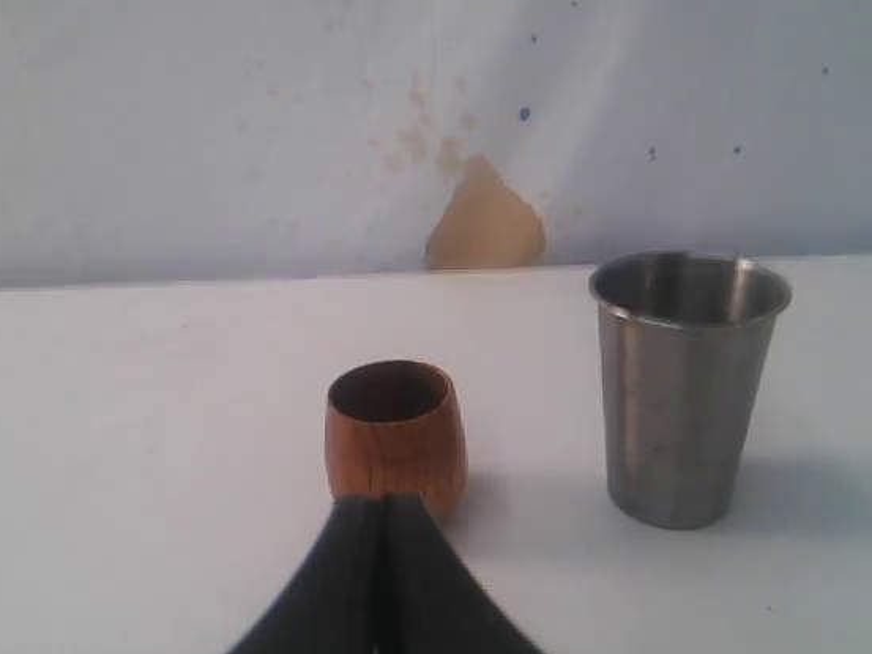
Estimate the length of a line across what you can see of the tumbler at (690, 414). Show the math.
Actual size ≈ 14.3 cm
Endpoints: (690, 254), (690, 528)
Size in pixels = 528 - 254 = 274 px
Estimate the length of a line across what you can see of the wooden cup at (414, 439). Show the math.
Actual size ≈ 7.3 cm
Endpoints: (325, 439), (464, 439)
Size in pixels = 464 - 325 = 139 px
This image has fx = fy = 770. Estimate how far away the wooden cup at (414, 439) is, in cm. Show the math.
Depth = focal length * actual size / size in pixels = 770 * 7.3 / 139 = 40.4 cm
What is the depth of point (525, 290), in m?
0.709
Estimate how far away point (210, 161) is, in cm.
76.9
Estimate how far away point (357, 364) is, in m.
0.604
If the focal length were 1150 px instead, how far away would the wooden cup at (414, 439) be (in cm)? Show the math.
Depth = focal length * actual size / size in pixels = 1150 * 7.3 / 139 = 60.4 cm
